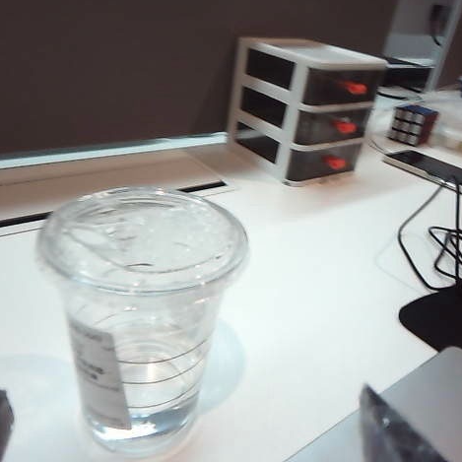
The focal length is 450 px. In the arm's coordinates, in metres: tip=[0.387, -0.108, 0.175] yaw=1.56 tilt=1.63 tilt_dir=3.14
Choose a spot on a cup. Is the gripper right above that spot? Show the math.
Cup: pixel (140, 308)
Going straight down, the gripper lands: below the picture
Gap right in the picture ≈ -0.025 m
Gap up in the picture ≈ 0.079 m
Picture right, in the arm's axes = (cos(yaw), sin(yaw)) = (cos(1.56), sin(1.56)) = (0.011, 1.000)
Picture up, in the arm's axes = (-sin(yaw), cos(yaw)) = (-1.000, 0.011)
Move = gap right * picture right + gap up * picture up = -0.025 * (0.011, 1.000) + 0.079 * (-1.000, 0.011) = (-0.079, -0.024) m
New position = tip + move = (0.387, -0.108) + (-0.079, -0.024) = (0.308, -0.132) m
Length of the move = sqrt((-0.079)^2 + (-0.024)^2) = 0.083 m
Lined up (within 0.02 m)? 0.083 >= 0.02, so no
